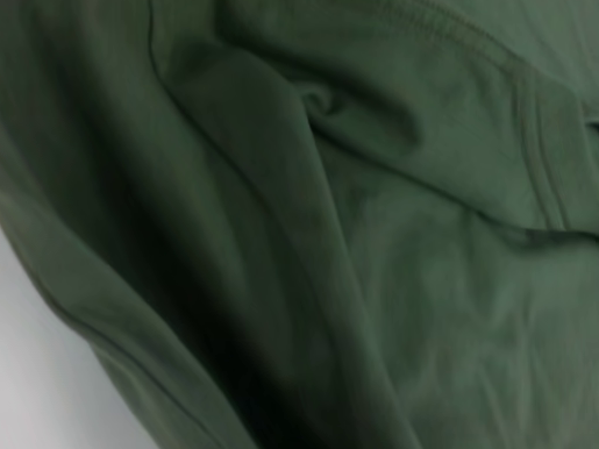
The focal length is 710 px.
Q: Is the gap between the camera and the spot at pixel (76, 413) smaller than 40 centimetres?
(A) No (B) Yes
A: B
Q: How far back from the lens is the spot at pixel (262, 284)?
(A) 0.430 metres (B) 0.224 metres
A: B
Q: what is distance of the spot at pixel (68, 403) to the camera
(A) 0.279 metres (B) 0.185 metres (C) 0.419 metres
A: B
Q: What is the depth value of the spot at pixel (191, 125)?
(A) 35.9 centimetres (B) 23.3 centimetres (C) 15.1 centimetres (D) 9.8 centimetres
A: B
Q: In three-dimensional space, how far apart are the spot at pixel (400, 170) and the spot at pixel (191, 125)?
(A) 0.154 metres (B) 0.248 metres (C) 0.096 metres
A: C
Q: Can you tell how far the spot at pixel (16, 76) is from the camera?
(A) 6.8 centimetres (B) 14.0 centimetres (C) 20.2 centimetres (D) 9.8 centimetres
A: C
